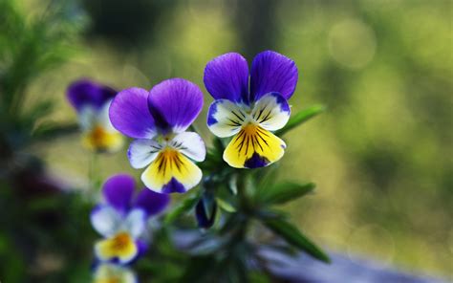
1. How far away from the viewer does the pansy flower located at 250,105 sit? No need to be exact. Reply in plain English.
It's about 20 centimetres away.
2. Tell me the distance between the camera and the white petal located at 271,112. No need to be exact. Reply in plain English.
19 centimetres from the camera.
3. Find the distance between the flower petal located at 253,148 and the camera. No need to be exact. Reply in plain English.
19 centimetres from the camera.
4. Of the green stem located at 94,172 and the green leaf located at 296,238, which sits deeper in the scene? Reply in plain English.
It would be the green stem.
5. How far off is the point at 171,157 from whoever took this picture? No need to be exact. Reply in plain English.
20 centimetres from the camera.
